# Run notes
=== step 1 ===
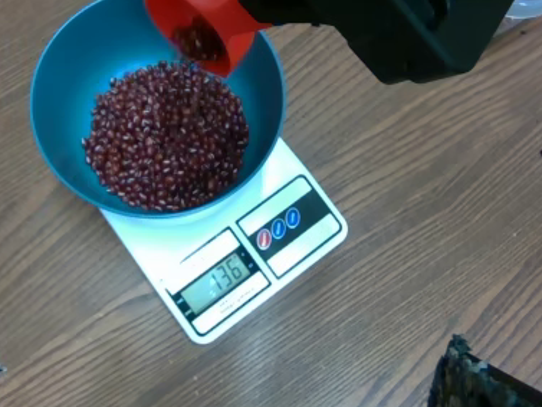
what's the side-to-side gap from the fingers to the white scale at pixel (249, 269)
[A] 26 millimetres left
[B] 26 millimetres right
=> B
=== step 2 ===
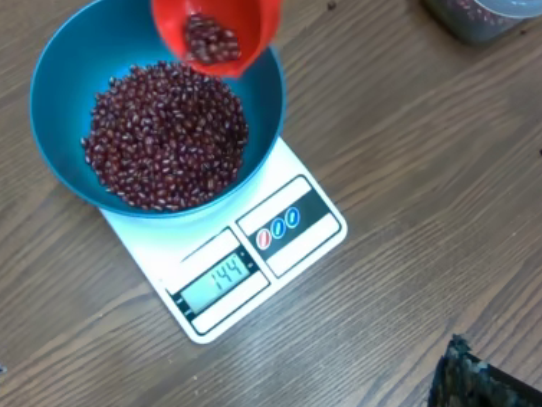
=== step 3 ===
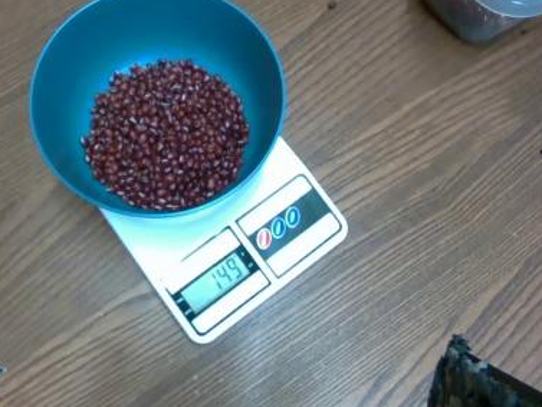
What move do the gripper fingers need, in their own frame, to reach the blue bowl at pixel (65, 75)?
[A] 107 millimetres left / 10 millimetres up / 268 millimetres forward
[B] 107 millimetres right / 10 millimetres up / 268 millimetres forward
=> A
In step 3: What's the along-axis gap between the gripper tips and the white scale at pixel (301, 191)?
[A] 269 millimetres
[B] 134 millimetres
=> A
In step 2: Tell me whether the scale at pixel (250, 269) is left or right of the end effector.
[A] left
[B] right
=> B
